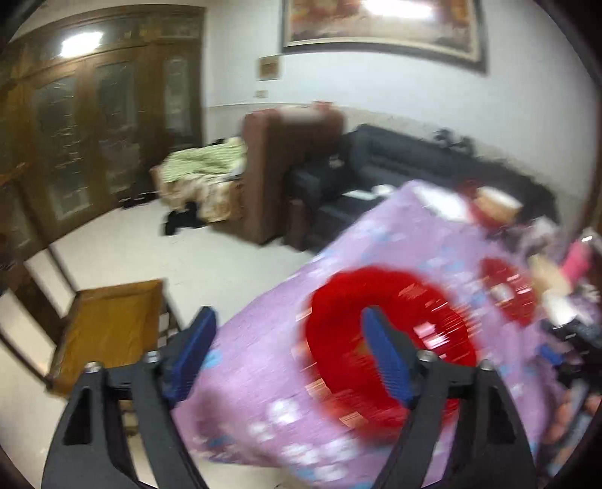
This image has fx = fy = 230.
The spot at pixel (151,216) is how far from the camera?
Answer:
Around 203cm.
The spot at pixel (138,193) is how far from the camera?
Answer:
Around 242cm.
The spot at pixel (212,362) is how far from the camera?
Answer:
Around 21cm.
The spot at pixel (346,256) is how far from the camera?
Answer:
Around 36cm.
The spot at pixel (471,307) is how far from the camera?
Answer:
Around 27cm.
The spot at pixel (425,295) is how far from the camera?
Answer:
Around 25cm.
